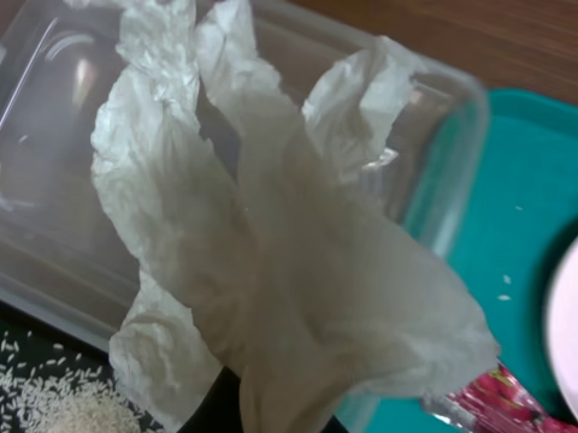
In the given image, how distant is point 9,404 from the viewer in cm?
27.2

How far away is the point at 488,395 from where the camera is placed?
0.250 metres

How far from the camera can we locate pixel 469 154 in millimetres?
183

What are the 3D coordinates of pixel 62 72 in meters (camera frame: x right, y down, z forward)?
(-0.179, -0.114, 0.297)

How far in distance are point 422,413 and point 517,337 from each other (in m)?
0.082

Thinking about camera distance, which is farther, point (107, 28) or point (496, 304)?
point (107, 28)

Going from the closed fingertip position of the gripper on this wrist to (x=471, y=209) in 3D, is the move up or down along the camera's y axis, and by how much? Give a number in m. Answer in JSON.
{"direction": "up", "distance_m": 0.039}

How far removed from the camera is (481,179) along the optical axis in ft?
0.929

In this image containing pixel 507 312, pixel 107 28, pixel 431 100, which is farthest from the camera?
pixel 107 28

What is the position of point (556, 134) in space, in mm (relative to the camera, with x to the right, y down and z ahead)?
(189, -58, 286)

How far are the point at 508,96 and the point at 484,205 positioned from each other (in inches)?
3.04

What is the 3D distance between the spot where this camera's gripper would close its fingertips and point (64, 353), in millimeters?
250

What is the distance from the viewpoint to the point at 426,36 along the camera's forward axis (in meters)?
0.298

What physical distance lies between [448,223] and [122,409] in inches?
9.88

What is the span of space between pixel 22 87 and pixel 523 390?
16.54 inches

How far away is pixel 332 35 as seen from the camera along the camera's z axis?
0.637 ft

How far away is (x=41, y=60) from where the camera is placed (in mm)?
295

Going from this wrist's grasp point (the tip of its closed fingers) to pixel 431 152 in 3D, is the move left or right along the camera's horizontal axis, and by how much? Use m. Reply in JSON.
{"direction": "right", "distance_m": 0.106}

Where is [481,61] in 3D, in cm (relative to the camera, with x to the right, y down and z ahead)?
(14.1, -11.4, 29.5)

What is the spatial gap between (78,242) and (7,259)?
2.08 inches

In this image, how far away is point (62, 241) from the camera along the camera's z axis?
0.284m

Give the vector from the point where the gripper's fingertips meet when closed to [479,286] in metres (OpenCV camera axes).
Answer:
(0.138, 0.015, 0.181)

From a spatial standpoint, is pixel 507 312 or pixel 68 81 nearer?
pixel 507 312

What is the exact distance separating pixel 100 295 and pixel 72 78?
0.559ft

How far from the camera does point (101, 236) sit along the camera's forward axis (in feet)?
0.933

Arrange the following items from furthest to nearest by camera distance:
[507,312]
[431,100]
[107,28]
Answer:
[107,28] > [507,312] > [431,100]
